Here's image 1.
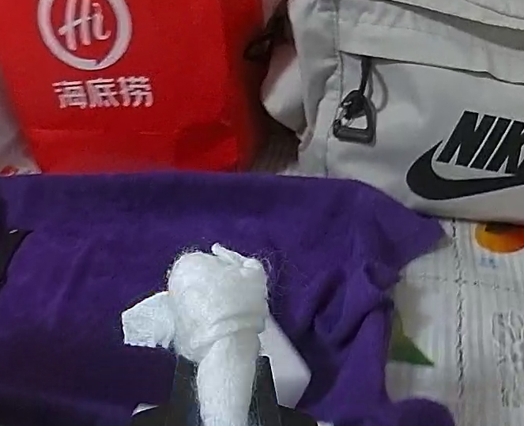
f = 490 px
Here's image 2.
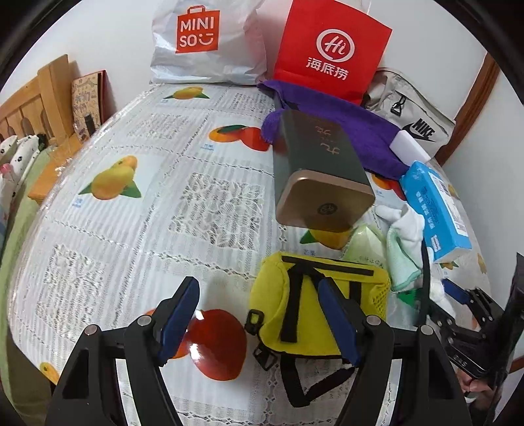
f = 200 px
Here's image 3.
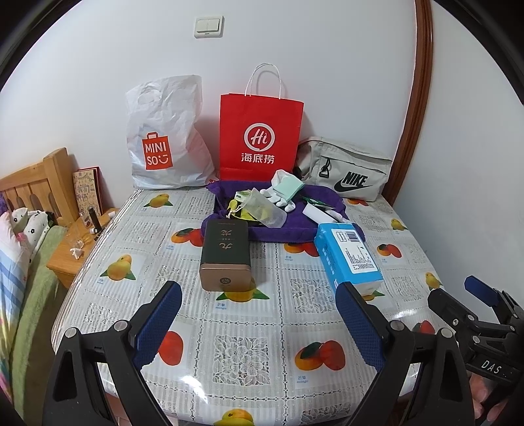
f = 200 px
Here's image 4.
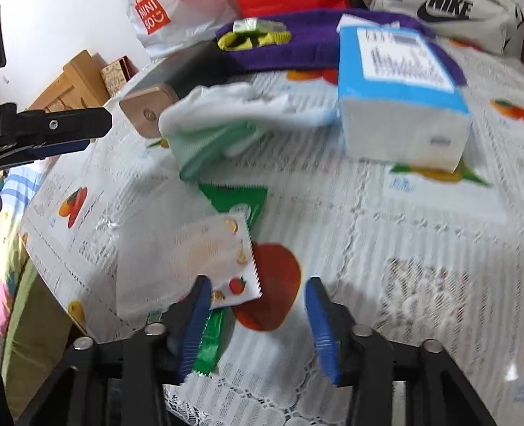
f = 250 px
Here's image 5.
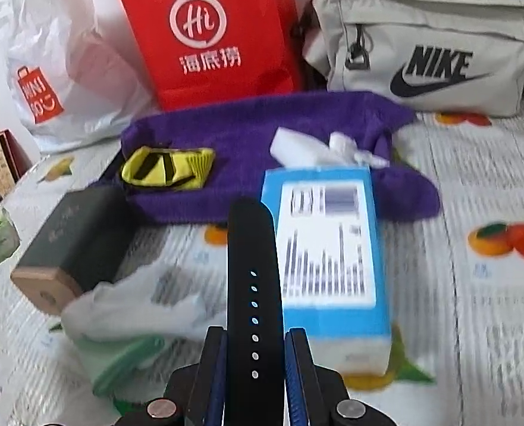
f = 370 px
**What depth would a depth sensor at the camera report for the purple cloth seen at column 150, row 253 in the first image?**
35.8 cm

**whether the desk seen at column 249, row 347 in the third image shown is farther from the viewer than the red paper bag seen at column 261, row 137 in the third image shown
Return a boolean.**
false

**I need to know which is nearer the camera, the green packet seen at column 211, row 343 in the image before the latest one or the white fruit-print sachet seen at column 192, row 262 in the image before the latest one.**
the green packet

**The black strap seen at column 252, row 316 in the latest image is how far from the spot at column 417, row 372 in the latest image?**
15.9 cm

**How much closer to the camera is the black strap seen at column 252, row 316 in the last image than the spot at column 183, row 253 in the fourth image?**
3.5 cm

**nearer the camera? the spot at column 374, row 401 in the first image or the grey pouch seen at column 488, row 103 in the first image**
the spot at column 374, row 401 in the first image

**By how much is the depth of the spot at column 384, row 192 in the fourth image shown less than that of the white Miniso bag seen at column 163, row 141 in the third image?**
28.4 cm

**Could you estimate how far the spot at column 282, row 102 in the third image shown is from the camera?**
46.2 cm

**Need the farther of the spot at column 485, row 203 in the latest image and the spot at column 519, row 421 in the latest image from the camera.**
the spot at column 485, row 203 in the latest image

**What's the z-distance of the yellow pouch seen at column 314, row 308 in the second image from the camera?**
12.7 cm

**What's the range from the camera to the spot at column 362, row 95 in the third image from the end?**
54.1 cm

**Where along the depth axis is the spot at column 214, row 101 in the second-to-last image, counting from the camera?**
18.8 cm

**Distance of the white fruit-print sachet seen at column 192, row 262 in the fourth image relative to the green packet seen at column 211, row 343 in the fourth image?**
5.1 cm

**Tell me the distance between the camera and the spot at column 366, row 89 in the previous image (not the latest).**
12.5 cm

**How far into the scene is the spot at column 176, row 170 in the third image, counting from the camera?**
49.5 cm

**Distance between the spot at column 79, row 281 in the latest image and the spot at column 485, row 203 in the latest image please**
38.3 cm

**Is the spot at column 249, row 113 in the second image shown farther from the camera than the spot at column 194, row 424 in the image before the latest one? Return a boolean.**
true

